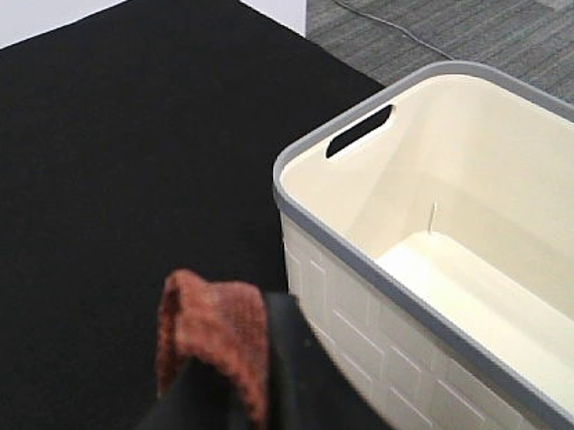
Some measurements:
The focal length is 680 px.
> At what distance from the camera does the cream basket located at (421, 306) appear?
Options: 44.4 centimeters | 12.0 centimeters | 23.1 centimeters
44.4 centimeters
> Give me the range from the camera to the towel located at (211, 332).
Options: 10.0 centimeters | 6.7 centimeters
10.0 centimeters
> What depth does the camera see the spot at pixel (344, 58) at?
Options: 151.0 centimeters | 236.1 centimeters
236.1 centimeters
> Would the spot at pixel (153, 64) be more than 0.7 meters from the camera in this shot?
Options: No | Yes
Yes
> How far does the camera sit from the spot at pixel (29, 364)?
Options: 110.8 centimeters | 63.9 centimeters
63.9 centimeters
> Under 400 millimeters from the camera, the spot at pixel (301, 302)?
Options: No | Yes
No
